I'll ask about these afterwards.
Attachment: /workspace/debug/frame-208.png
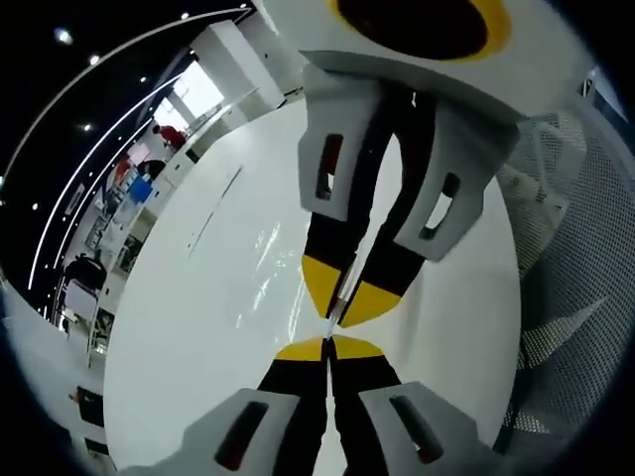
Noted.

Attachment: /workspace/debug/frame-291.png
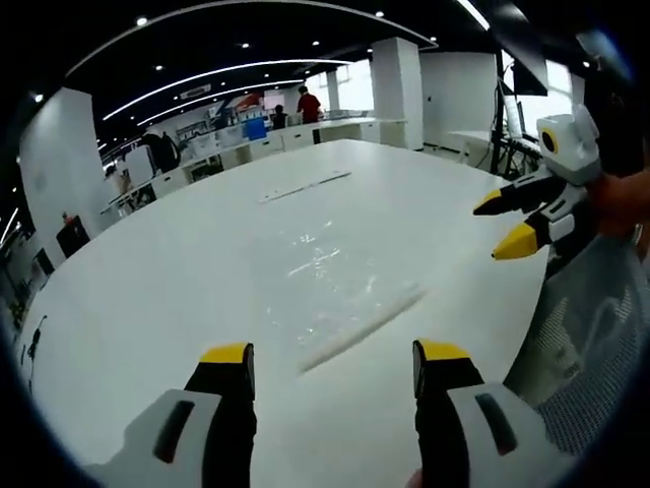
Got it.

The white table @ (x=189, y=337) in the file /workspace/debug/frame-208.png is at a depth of 278 mm.
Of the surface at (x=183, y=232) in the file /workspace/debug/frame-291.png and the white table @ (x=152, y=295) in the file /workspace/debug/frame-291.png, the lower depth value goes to the white table @ (x=152, y=295) in the file /workspace/debug/frame-291.png.
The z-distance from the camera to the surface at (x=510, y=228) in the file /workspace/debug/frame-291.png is 341 mm.
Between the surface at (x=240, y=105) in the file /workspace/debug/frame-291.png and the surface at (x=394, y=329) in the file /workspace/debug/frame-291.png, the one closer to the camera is the surface at (x=394, y=329) in the file /workspace/debug/frame-291.png.
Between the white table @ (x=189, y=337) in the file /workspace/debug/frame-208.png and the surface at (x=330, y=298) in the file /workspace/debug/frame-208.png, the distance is 320 mm.
